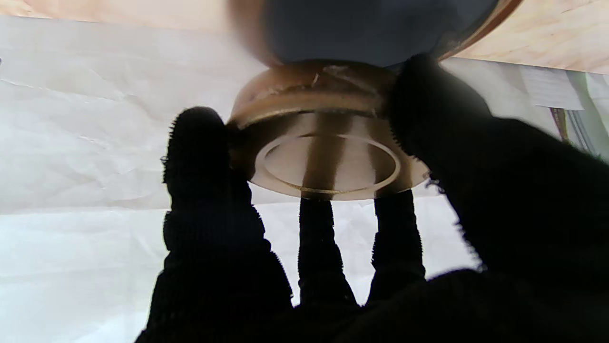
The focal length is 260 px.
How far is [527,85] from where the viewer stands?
47.9 centimetres

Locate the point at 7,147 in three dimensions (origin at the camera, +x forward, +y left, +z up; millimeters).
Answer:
(259, 307, 21)

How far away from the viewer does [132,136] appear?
297mm

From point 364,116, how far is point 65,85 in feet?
1.206

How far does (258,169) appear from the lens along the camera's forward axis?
0.379 feet

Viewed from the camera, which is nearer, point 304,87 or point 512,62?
point 304,87

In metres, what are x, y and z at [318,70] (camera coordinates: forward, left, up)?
(0.081, -0.003, 0.030)

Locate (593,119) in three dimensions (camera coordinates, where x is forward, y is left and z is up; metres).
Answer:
(0.512, -0.572, 0.097)

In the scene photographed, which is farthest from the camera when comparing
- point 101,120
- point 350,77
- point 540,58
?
point 540,58

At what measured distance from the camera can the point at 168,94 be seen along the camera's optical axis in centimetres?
32.1

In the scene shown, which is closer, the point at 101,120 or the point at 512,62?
the point at 101,120

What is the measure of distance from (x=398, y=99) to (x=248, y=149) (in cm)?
5.7

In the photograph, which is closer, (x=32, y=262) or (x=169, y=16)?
(x=32, y=262)

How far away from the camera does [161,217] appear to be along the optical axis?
0.285 meters

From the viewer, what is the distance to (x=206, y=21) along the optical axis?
0.303 metres

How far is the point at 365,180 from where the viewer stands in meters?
0.123

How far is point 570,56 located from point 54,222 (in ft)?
2.634

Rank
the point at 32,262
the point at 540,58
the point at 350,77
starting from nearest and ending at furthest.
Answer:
the point at 350,77
the point at 32,262
the point at 540,58

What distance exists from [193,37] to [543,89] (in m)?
0.612

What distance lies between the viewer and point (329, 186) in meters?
0.134

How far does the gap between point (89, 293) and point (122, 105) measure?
0.201 metres

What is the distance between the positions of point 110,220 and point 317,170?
265 mm

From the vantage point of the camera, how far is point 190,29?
31.5 centimetres
